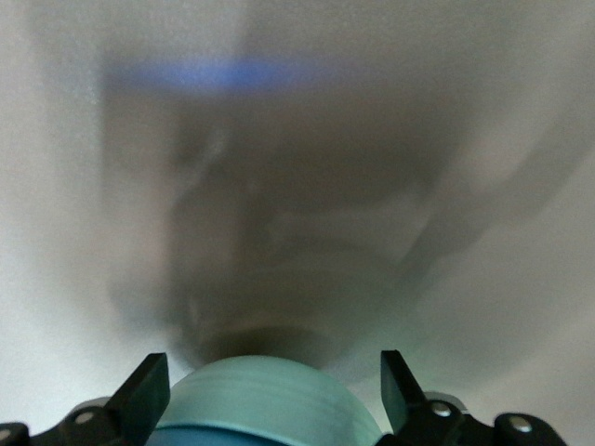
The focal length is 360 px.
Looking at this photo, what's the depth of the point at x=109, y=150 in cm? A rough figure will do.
11 cm

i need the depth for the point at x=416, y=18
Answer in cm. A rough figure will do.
9 cm

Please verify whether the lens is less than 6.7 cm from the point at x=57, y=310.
No

